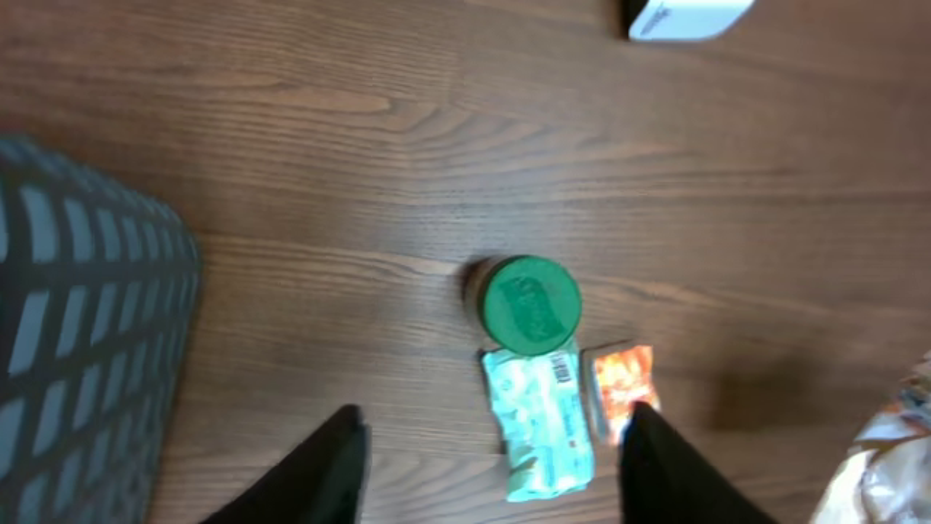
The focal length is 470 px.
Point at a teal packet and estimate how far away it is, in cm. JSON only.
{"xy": [538, 412], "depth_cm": 37.1}
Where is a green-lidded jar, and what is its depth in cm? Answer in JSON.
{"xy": [521, 291], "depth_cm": 30.8}
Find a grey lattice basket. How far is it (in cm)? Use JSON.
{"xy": [98, 248], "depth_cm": 18.4}
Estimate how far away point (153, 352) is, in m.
0.266
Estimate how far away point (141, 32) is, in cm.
34.9
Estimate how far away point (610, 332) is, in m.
0.407
